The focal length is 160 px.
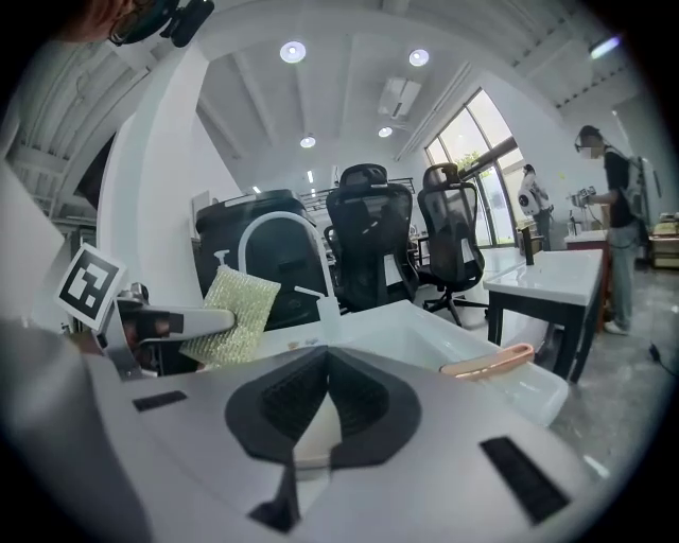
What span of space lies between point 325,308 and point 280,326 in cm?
30.8

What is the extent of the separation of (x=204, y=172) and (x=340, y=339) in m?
2.739

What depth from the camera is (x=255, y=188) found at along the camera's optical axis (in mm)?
4465

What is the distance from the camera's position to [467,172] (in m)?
3.488

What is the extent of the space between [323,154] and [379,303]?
545.6 cm

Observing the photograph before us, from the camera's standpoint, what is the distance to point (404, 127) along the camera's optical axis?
154.16 inches

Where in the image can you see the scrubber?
(246, 301)

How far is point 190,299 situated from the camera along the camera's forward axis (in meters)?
0.447

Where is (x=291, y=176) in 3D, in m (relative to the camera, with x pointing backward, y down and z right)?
(-4.630, -2.996, -1.389)

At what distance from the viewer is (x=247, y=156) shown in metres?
4.129

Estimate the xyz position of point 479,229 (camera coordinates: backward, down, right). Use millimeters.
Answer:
(-3610, -1156, 4130)

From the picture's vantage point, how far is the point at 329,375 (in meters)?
0.097

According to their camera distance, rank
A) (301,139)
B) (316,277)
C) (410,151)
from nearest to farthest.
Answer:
(316,277), (301,139), (410,151)

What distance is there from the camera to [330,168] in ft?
15.587

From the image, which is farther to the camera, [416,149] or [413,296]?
[416,149]

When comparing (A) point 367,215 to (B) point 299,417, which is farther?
(A) point 367,215

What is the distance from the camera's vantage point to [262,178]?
174.91 inches

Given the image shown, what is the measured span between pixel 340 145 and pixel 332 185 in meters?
1.361

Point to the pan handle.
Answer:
(489, 362)
